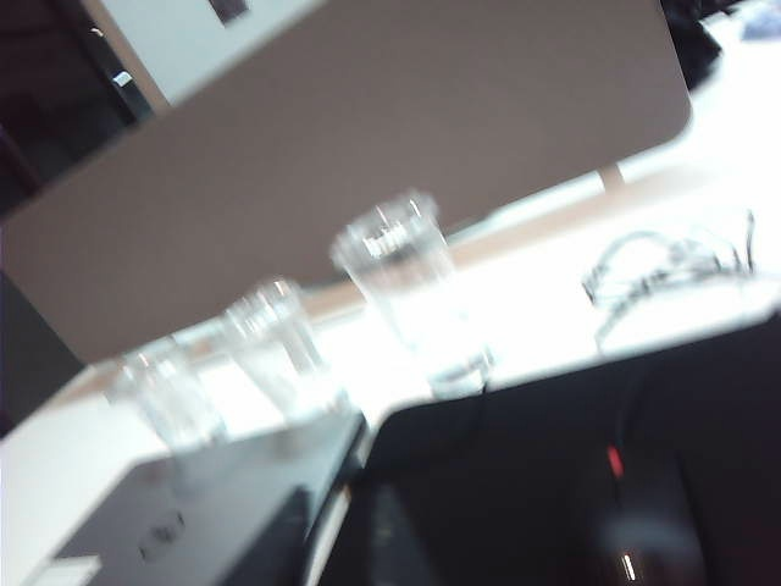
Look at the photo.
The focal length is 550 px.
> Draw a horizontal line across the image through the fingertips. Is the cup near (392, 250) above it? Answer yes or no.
yes
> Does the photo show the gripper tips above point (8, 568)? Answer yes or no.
yes
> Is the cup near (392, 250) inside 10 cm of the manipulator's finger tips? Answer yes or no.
no
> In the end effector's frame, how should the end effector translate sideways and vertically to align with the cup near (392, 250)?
0.1 cm left, 10.7 cm down
